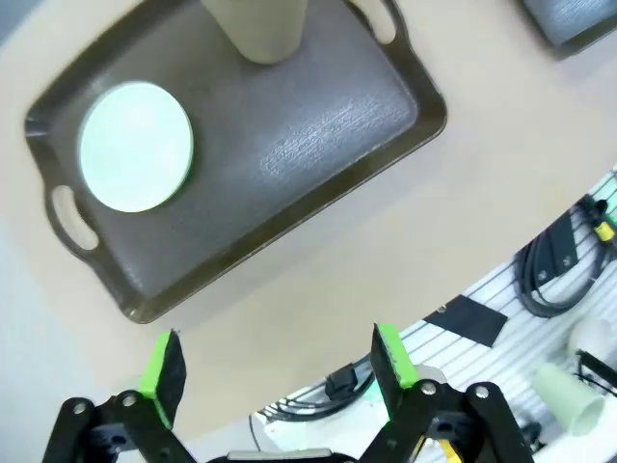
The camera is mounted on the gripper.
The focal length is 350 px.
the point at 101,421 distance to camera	8.2 centimetres.
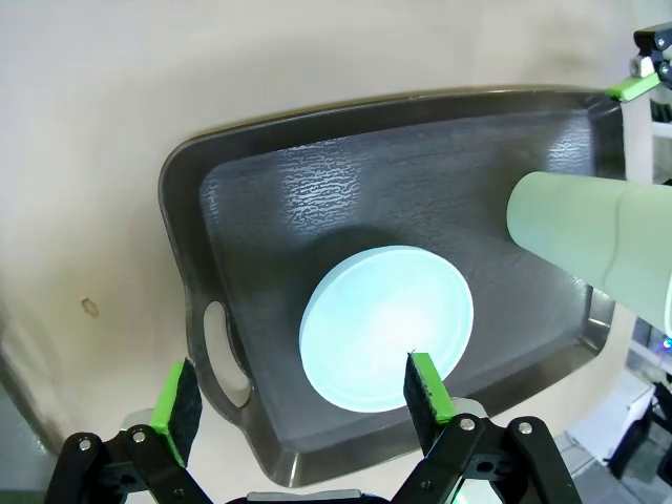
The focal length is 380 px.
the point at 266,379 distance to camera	27.5 centimetres.
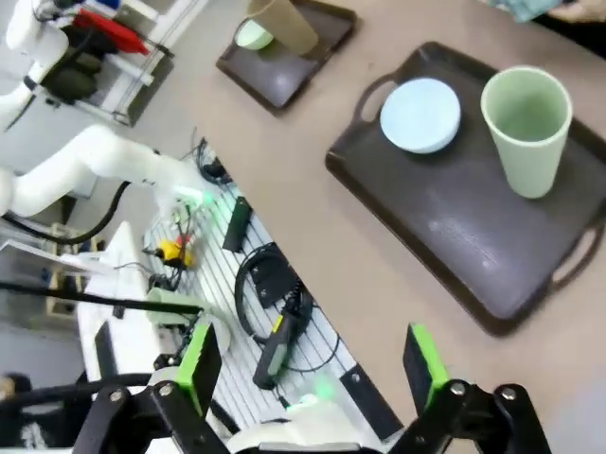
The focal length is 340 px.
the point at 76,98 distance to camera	312.1 centimetres.
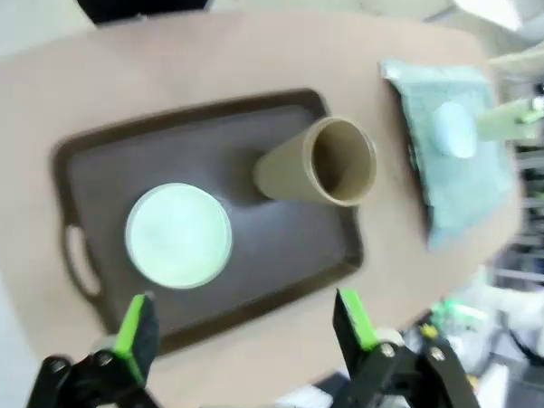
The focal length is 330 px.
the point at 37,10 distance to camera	98.9 centimetres.
